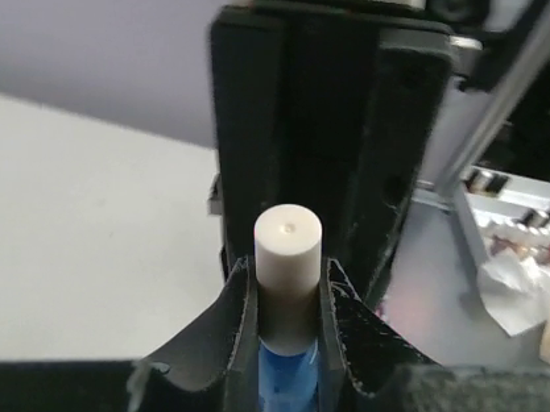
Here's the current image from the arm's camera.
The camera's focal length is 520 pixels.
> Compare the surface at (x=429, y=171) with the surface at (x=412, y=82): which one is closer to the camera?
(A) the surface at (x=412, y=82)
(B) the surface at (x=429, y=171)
(A)
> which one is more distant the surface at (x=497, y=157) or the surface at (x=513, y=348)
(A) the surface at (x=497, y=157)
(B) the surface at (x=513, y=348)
(A)
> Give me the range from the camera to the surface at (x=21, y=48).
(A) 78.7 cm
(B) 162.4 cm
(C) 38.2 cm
(A)
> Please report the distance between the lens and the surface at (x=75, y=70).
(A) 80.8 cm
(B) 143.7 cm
(A)
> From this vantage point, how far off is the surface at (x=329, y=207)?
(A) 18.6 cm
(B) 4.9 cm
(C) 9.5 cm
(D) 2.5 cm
(A)
